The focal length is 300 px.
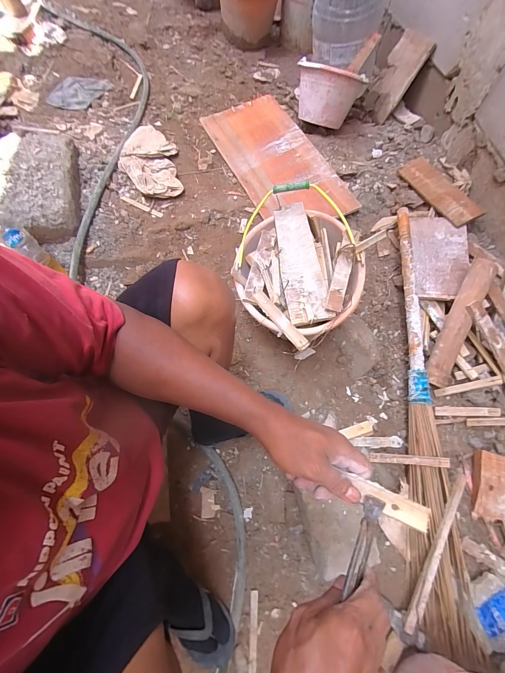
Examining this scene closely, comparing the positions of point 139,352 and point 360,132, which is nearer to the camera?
point 139,352

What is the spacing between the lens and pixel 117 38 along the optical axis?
4.836 feet

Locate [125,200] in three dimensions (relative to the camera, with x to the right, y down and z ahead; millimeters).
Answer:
(-450, -480, 1055)

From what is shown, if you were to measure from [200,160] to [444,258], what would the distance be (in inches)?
36.26

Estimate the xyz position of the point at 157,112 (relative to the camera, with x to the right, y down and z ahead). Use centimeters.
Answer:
(-41.0, -96.9, 129.1)

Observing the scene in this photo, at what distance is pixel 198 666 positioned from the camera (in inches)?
24.23

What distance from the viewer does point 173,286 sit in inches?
14.87

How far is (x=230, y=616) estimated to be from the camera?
2.123 feet

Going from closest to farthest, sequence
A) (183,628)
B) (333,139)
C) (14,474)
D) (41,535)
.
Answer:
1. (14,474)
2. (41,535)
3. (183,628)
4. (333,139)

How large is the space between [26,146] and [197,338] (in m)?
1.142

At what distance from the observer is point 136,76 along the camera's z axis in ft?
4.569

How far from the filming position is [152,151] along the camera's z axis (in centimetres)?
111.2

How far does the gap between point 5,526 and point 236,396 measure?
0.210 meters

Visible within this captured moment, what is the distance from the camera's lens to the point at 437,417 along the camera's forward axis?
778 millimetres

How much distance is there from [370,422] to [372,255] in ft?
1.794

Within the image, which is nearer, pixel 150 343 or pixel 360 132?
pixel 150 343

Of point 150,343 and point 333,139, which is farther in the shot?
point 333,139

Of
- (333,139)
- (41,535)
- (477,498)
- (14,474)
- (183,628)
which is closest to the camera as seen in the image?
(14,474)

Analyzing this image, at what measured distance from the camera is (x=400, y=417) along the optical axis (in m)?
0.782

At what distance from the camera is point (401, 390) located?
81.6 cm

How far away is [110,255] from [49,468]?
0.855 meters

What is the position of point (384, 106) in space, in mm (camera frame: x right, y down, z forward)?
(566, -982, 1274)

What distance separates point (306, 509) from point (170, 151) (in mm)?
1264
